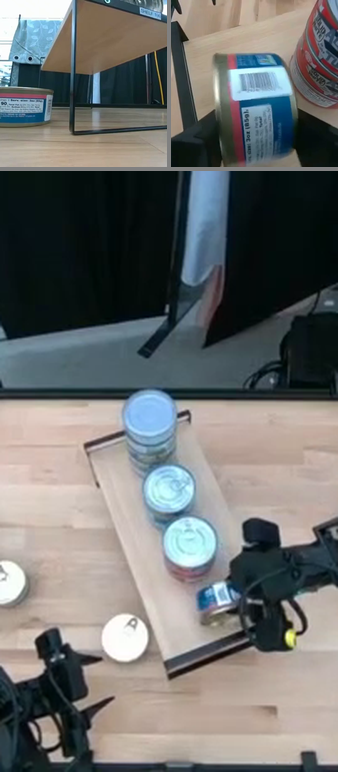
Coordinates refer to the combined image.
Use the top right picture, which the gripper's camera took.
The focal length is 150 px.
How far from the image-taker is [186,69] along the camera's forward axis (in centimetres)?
14.2

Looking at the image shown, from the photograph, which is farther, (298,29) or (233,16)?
(233,16)

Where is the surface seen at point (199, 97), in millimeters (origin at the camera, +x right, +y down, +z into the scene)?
(-59, 14, 155)

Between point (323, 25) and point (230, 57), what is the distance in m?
0.06

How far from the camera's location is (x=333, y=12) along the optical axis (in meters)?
0.08

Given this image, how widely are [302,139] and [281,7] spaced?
0.38 meters

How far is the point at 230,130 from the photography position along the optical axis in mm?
73

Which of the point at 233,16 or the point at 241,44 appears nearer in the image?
the point at 241,44

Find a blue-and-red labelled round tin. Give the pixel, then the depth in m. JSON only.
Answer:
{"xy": [254, 104], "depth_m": 0.075}

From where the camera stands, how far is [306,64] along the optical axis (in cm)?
12.3

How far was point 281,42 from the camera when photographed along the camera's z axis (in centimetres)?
18.2

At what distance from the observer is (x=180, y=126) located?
290 mm

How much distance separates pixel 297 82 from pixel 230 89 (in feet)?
0.30

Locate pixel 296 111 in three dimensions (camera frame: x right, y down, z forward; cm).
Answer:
(2.2, 1.5, 8.1)

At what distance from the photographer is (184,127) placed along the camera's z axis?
123mm

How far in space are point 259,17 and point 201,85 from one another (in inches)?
11.36

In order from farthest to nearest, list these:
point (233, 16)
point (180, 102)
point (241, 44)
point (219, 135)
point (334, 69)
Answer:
point (233, 16) → point (241, 44) → point (180, 102) → point (334, 69) → point (219, 135)

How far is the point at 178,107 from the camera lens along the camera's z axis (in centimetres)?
30.4
